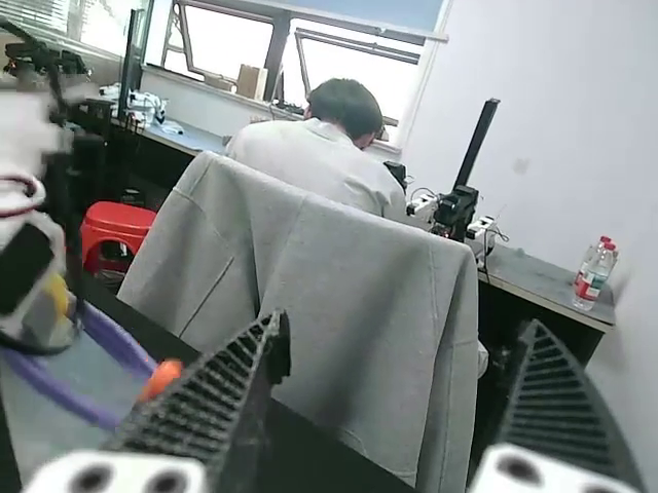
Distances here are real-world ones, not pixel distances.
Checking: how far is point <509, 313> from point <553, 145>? Point <553, 145> lies at a distance from point <509, 313> of about 86.0 cm.
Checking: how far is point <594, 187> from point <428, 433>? Point <428, 433> lies at a distance from point <594, 187> of about 166.7 cm.
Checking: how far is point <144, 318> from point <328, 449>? Point <328, 449> lies at a distance from point <144, 318> of about 31.0 cm.
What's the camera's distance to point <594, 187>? The distance between the camera and point <594, 187> comes out to 195.4 cm.
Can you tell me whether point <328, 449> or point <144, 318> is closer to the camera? From the camera's viewpoint, the closer of point <328, 449> and point <144, 318> is point <328, 449>.
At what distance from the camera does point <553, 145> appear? The camera depth at point <553, 145> is 201.1 cm.
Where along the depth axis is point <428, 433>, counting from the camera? The depth of point <428, 433> is 70.2 cm.
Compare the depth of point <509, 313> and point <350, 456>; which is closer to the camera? The nearer to the camera, of point <509, 313> and point <350, 456>, is point <350, 456>.
